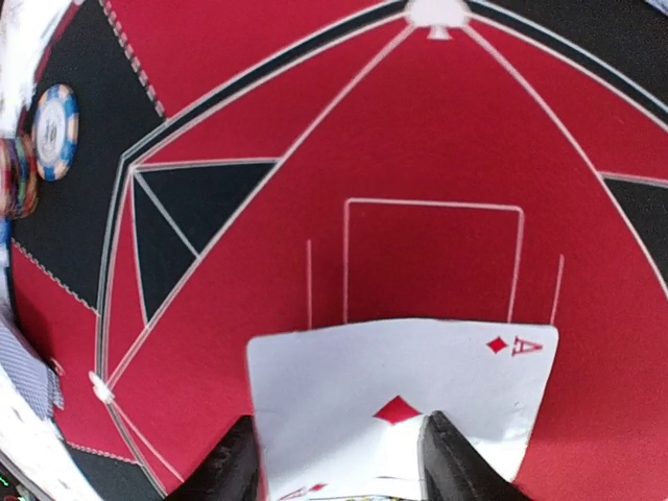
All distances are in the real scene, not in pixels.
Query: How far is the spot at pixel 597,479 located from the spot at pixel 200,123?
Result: around 0.183 m
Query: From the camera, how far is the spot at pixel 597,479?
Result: around 0.085 m
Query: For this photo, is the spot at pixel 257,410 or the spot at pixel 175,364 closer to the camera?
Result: the spot at pixel 257,410
